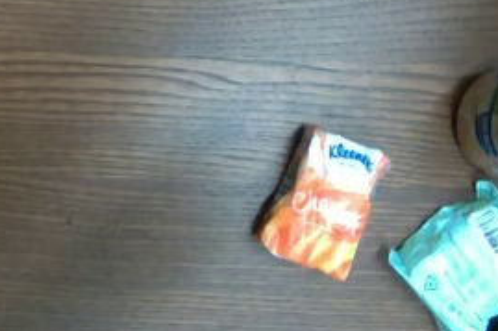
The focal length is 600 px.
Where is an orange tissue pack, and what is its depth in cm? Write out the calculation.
Pixel: (317, 213)
Endpoints: (299, 262), (345, 139)
Apparent size = √((345 - 299)² + (262 - 139)²) = 131 px
Actual size ≈ 7.2 cm
Distance from the camera = focal length × actual size / apparent size = 600 × 7.2 / 131 = 33.0 cm
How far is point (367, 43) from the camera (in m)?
0.36
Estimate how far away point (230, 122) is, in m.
0.35
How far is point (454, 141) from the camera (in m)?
0.36
